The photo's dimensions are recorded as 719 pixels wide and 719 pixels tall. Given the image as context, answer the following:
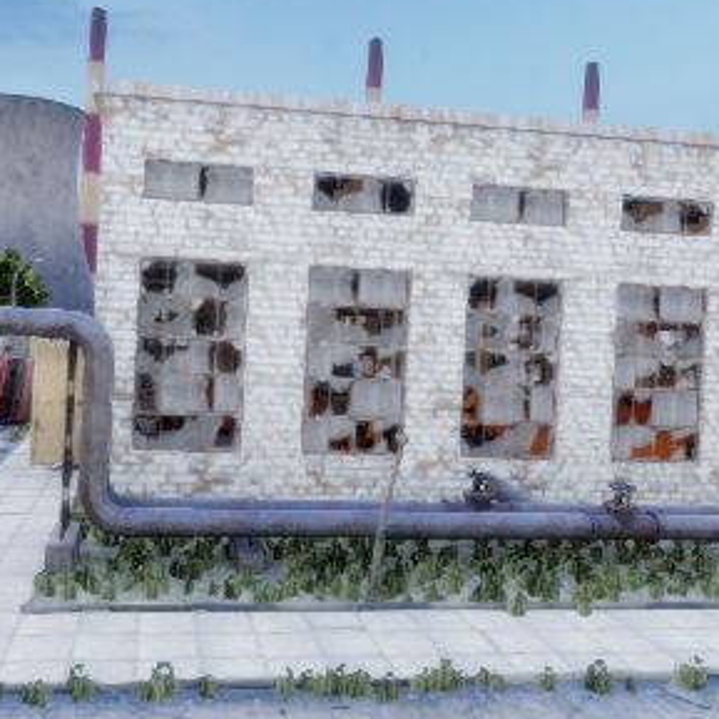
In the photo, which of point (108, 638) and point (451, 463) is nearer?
point (108, 638)

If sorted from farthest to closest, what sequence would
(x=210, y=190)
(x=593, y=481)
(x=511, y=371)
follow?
(x=511, y=371) > (x=210, y=190) > (x=593, y=481)

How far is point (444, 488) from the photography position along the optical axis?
2270cm

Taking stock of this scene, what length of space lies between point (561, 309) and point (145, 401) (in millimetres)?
22160

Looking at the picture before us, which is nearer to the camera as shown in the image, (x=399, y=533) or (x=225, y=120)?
(x=399, y=533)

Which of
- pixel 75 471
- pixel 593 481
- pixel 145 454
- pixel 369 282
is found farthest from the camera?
pixel 369 282

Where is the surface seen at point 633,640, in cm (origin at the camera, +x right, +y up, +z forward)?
(476, -496, 1506)

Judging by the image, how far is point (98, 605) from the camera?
14.1 m

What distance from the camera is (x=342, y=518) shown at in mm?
17412

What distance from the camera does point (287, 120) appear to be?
21005 millimetres

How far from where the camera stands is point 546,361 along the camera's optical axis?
43.4m

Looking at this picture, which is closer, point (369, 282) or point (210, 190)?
point (210, 190)

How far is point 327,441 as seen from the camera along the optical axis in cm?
2488

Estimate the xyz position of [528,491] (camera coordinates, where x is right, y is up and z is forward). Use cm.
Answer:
(463, -366, 2335)

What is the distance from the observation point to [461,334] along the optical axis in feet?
74.1

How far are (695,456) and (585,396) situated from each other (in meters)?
3.99

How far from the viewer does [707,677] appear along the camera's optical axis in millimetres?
13610

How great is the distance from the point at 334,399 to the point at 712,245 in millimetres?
20597

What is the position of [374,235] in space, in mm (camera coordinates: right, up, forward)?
(315, 3436, 21793)

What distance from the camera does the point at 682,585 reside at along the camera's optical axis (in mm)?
17906

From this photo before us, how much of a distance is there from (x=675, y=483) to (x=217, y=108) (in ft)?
55.4

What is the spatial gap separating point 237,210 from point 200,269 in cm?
1733

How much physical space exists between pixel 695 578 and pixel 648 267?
924 centimetres
